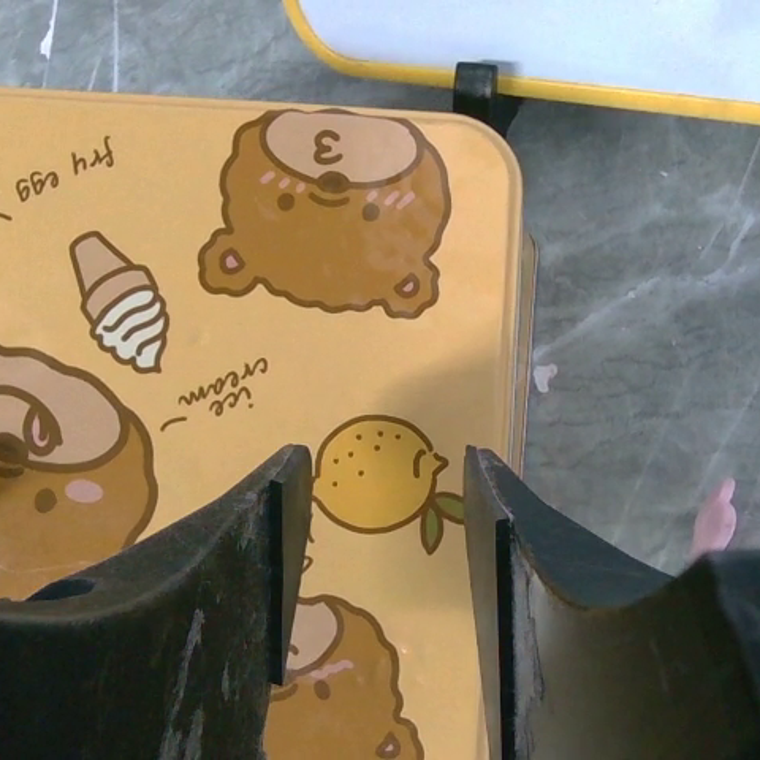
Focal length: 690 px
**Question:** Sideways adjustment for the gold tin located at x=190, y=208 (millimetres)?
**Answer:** 49 millimetres to the left.

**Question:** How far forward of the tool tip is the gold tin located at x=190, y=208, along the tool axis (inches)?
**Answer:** 2.3 inches.

